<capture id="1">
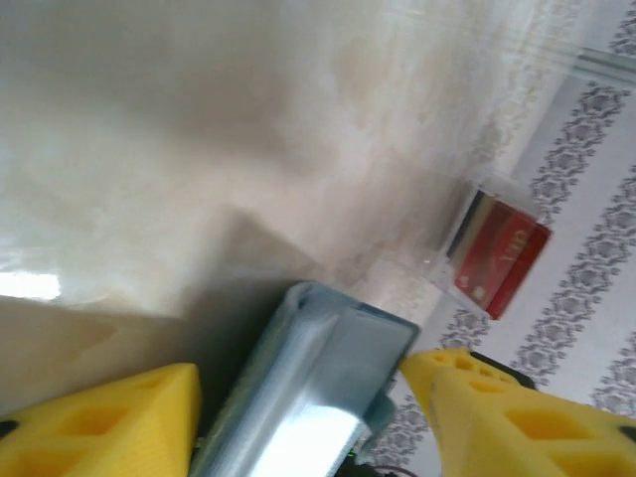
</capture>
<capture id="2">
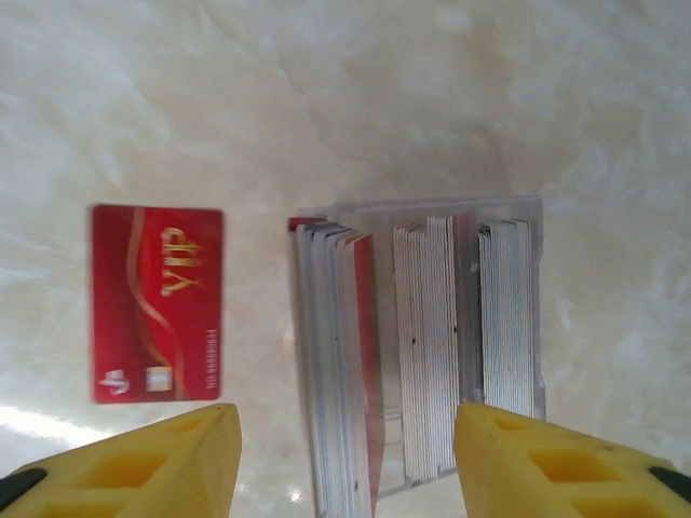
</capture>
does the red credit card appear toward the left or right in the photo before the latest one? right
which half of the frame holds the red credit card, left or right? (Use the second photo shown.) left
